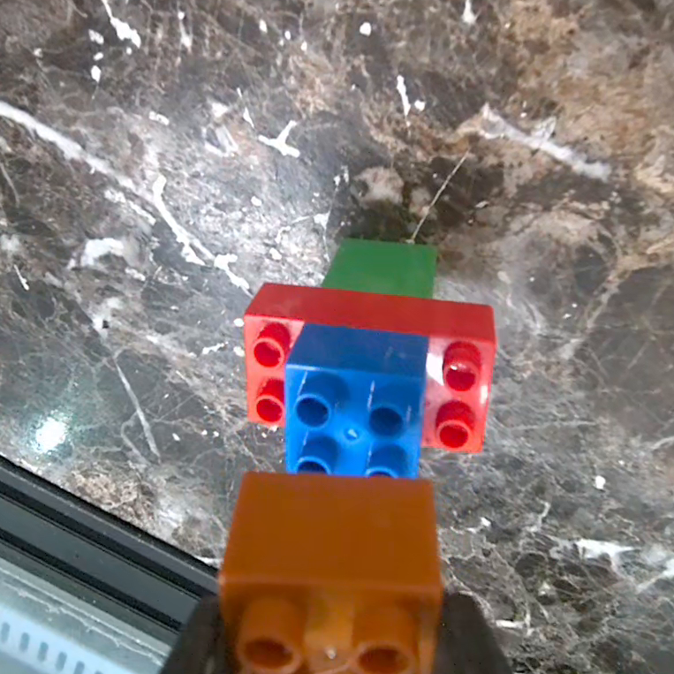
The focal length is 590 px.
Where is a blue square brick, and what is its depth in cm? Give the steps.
Pixel: (352, 373)
Endpoints: (286, 397), (422, 405)
Size in the image = √((422 - 286)² + (405 - 397)²) = 136 px
Physical size ≈ 3.1 cm
Distance from the camera = focal length · physical size / size in the image = 590 · 3.1 / 136 = 13.4 cm
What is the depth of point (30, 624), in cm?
31.7
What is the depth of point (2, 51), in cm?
19.9
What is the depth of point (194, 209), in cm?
20.8
